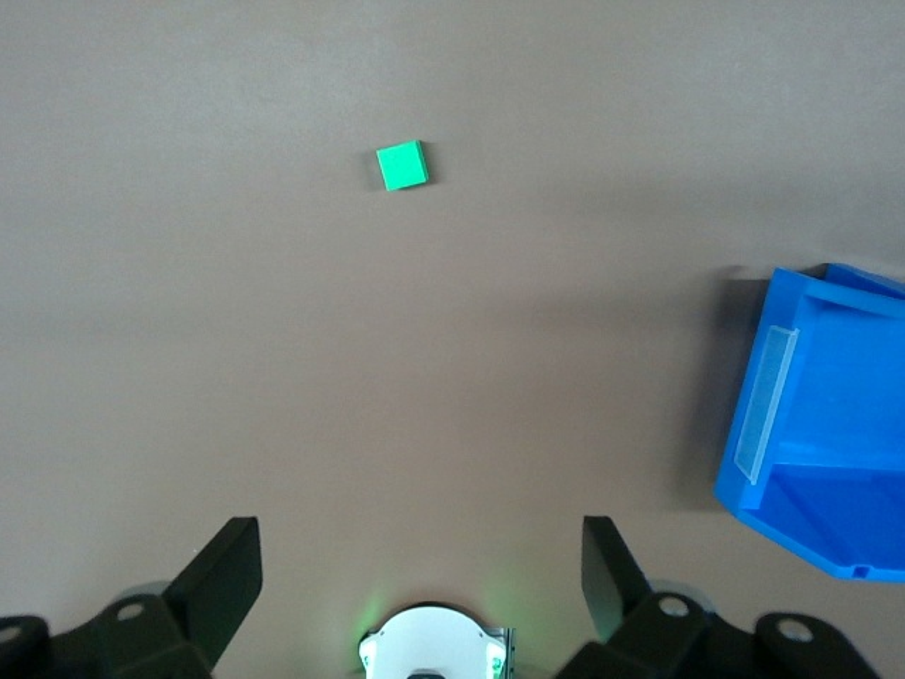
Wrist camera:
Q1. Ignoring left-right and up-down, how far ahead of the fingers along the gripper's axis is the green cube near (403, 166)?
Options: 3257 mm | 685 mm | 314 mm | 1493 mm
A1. 314 mm

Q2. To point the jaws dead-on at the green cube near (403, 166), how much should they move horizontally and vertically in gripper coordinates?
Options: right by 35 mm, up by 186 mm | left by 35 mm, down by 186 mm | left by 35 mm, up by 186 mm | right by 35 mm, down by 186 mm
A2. left by 35 mm, up by 186 mm

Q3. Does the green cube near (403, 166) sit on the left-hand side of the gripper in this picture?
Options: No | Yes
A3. Yes

